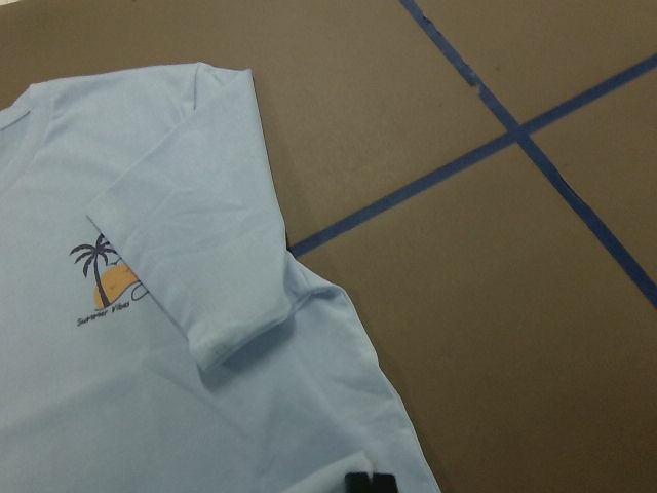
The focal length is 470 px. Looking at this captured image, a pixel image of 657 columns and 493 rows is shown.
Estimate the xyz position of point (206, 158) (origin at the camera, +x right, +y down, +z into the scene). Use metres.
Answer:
(-0.095, -0.067, 0.368)

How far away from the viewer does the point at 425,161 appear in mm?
347

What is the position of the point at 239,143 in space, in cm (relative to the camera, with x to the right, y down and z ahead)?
(-6.9, -7.8, 36.6)

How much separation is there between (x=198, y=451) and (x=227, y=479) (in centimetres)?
2.5

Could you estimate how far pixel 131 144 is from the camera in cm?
39.3

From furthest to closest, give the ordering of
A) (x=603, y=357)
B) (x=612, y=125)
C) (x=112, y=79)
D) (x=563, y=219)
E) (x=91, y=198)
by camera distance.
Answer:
(x=112, y=79) > (x=91, y=198) > (x=612, y=125) > (x=563, y=219) > (x=603, y=357)

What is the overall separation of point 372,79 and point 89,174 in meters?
0.243

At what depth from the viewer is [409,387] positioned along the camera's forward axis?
11.31 inches

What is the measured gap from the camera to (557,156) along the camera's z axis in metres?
0.332

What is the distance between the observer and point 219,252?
333 millimetres

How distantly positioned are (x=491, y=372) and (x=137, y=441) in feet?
0.733

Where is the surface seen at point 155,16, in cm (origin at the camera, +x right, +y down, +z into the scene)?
(-16.6, -21.8, 45.3)

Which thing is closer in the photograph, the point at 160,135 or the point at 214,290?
the point at 214,290

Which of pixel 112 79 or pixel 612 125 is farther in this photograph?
pixel 112 79

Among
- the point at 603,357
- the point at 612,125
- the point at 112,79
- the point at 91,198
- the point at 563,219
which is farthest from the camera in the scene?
the point at 112,79

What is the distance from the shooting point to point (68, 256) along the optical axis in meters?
0.360

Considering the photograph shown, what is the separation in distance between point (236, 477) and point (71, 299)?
17.7 centimetres

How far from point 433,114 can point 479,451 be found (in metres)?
0.236

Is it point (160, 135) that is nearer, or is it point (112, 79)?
point (160, 135)

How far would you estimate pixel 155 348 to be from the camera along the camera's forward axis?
32.1cm

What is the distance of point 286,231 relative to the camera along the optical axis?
341mm

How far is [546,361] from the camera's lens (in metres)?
0.282

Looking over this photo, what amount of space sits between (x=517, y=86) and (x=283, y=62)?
0.191 metres
